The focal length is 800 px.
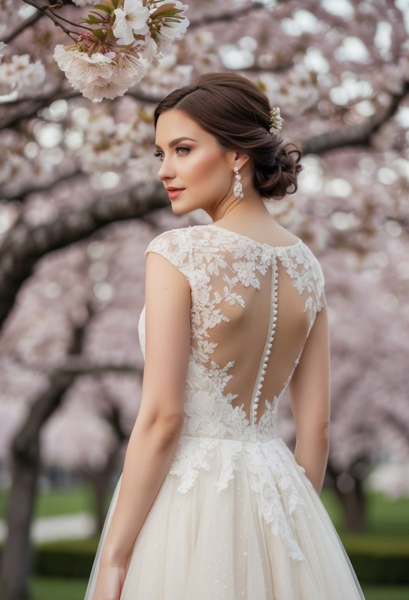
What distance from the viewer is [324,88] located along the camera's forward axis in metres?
6.18

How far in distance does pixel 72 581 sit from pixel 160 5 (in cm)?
1464

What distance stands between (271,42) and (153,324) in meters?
5.27

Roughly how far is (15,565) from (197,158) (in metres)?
9.96

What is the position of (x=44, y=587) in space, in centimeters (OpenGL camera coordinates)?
(-281, -505, -1411)

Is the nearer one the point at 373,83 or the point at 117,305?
the point at 373,83

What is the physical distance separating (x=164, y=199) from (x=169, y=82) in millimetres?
620

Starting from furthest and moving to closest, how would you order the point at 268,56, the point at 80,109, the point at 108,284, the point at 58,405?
the point at 108,284
the point at 58,405
the point at 268,56
the point at 80,109

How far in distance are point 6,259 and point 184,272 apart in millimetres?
2768

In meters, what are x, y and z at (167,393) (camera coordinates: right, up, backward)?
(-0.10, -0.24, -2.11)

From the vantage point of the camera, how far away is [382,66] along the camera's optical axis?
5.71 metres

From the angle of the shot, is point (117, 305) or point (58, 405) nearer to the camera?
point (58, 405)

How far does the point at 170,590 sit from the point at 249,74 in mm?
4413

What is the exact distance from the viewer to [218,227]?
228 cm

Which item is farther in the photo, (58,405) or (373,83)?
(58,405)

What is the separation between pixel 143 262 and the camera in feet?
40.3

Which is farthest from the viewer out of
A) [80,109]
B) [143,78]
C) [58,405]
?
[58,405]

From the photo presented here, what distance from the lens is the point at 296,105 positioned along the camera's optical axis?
451cm

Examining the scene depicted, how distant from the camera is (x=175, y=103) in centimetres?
238

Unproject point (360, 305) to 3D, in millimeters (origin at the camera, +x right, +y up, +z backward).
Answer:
(2872, -93, -14803)

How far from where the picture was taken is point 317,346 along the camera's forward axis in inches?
102

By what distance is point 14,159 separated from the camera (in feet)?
15.5

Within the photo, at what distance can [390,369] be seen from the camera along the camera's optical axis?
1590 centimetres
